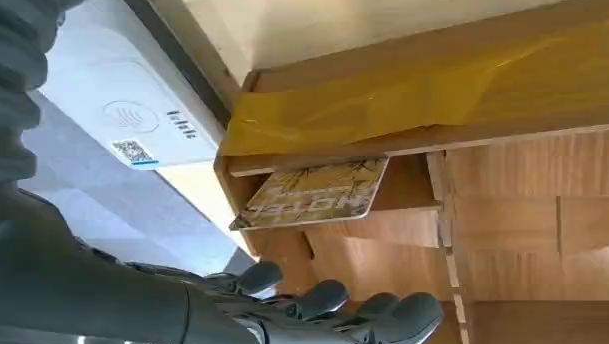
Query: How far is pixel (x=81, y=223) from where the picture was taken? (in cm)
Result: It's 244.1 cm away.
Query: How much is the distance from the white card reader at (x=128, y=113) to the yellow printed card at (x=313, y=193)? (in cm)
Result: I'd say 13.5 cm.
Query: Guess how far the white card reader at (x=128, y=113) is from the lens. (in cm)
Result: The white card reader at (x=128, y=113) sits about 24.6 cm away.
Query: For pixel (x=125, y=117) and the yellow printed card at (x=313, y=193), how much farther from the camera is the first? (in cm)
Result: By about 8.4 cm.
